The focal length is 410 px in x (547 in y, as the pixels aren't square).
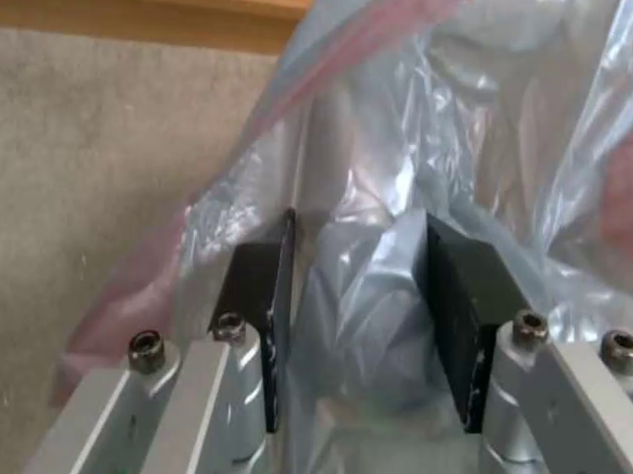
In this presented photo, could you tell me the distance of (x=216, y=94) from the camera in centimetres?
43.2

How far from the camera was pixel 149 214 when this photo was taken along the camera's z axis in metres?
0.379

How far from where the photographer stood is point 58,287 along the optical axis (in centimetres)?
34.1

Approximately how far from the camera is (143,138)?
397 millimetres

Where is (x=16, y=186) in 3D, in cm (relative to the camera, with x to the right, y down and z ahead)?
(-25.7, -3.2, 35.3)

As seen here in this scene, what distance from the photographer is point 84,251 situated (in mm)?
354

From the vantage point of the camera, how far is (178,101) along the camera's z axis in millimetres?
418

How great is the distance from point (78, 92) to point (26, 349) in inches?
7.19

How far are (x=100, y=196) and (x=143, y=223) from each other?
0.042m

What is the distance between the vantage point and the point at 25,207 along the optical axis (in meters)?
0.350

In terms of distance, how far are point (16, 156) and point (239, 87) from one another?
0.685 ft

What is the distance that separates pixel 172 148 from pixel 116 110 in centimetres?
5.8

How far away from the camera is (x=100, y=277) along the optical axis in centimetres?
35.2

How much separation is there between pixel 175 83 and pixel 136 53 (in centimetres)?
4.6

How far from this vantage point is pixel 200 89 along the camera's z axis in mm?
429

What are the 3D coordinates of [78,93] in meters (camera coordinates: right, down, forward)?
(-0.226, -0.102, 0.391)

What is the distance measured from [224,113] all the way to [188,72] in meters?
0.050

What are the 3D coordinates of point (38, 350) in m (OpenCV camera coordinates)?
(-0.219, 0.067, 0.325)
